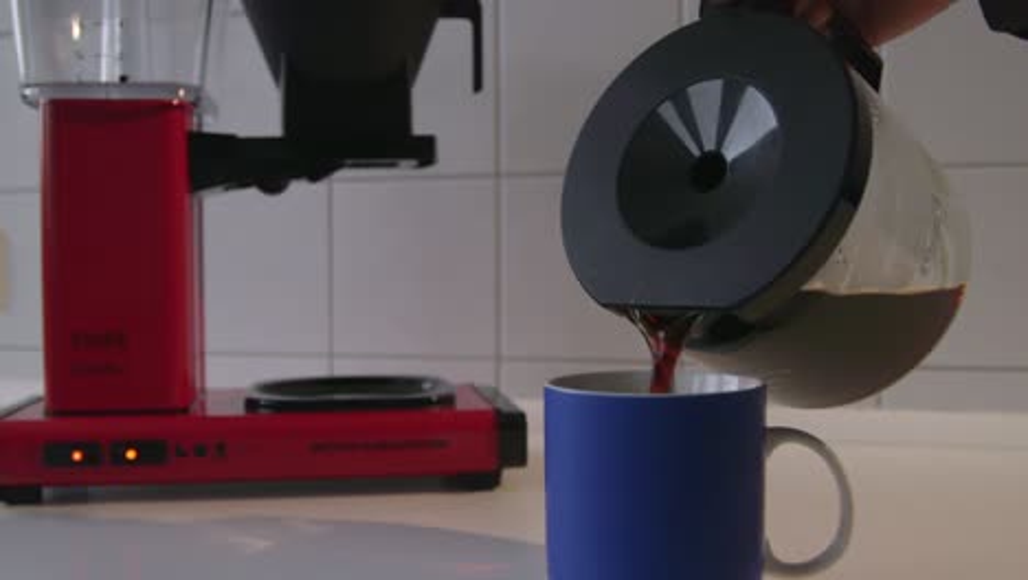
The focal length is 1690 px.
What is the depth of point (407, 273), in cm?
111.4
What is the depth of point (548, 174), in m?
1.094
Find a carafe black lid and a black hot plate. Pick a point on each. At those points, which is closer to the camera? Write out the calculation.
Carafe black lid: pixel (717, 168), depth ≈ 67.3 cm
Black hot plate: pixel (348, 394), depth ≈ 95.0 cm
Comparison: 67.3 < 95.0
Closer: carafe black lid
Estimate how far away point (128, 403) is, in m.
0.908
